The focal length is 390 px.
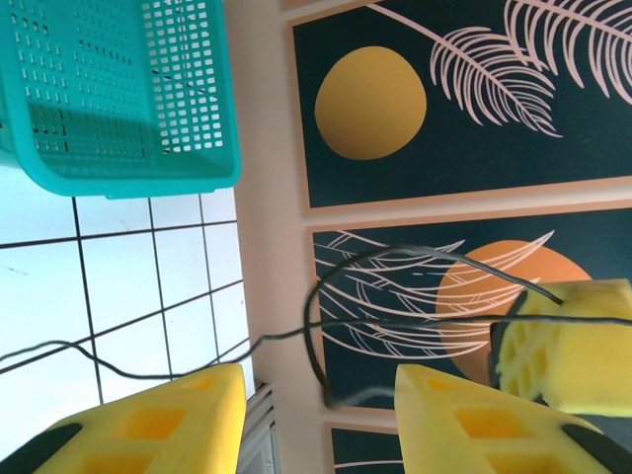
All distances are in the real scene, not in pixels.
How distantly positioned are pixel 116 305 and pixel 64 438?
40.0cm

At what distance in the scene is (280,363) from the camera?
71.9 centimetres

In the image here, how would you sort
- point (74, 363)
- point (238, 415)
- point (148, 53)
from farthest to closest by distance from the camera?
point (148, 53)
point (74, 363)
point (238, 415)

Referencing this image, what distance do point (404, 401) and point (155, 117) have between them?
478 millimetres

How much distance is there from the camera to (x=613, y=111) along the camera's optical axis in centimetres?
50.9

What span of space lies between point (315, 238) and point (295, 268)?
0.213 ft

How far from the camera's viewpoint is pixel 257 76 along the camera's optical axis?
2.238 ft

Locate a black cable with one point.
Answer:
(296,331)

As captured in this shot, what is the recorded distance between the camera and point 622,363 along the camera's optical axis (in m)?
0.113

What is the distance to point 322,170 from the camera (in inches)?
26.02

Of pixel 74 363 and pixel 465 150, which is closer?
pixel 74 363

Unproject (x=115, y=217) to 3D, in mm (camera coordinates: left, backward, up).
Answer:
(218, -425, 24)

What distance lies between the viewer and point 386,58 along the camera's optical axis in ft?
1.994

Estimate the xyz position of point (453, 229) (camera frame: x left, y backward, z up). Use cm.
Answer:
(-21.3, -59.6, 1.5)

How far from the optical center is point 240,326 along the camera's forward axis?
645 millimetres

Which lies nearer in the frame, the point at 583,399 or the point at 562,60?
the point at 583,399

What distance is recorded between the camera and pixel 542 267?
0.556 metres

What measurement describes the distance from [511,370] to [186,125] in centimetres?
43.6
